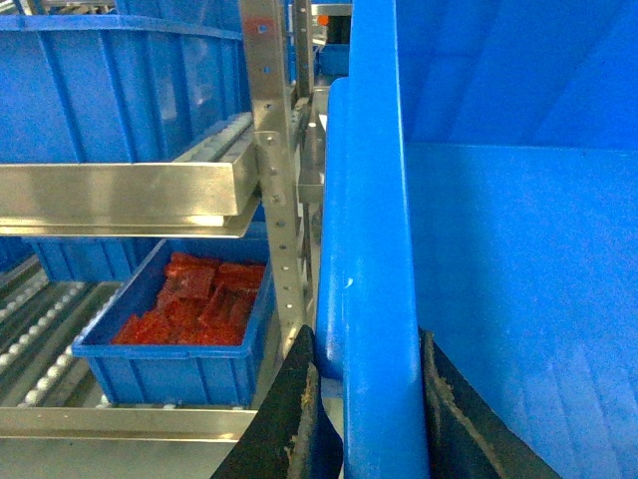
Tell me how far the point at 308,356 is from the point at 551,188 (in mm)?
271

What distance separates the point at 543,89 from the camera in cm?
26.2

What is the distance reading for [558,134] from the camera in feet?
0.965

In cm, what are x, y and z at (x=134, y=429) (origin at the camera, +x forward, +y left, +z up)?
(81.8, 39.5, -37.2)

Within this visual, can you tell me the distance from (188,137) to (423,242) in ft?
1.410

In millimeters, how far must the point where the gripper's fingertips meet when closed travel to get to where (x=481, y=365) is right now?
166

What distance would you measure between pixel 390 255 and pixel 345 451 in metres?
0.039

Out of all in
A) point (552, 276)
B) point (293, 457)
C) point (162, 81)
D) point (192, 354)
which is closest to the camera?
point (293, 457)

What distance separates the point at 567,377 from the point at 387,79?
8.31 inches

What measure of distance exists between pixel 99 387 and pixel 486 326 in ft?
2.904

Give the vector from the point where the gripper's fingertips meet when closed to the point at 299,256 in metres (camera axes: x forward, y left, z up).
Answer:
(0.632, 0.060, 0.006)

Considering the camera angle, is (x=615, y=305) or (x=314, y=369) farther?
(x=615, y=305)

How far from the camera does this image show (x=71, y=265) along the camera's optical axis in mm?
1179

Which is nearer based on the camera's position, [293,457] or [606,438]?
[293,457]

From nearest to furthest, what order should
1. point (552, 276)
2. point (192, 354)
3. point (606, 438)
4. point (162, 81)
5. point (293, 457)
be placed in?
1. point (293, 457)
2. point (606, 438)
3. point (552, 276)
4. point (162, 81)
5. point (192, 354)

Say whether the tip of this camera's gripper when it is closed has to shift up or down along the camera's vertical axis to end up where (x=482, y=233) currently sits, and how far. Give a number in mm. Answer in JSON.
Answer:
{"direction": "up", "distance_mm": 32}

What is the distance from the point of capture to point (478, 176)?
0.950 ft

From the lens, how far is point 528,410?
0.226m

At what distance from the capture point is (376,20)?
123 millimetres

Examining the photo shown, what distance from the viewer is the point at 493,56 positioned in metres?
0.240

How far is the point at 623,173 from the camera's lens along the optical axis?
296 mm

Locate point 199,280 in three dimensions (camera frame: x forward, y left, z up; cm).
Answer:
(105.0, 33.3, -8.7)

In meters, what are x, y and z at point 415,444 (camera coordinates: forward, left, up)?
(0.069, -0.015, -0.034)

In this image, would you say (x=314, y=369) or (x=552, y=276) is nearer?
(x=314, y=369)

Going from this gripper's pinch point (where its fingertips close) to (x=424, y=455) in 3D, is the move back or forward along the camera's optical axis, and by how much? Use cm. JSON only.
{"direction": "back", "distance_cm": 3.0}

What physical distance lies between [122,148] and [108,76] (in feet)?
0.265

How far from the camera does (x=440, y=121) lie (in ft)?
0.959
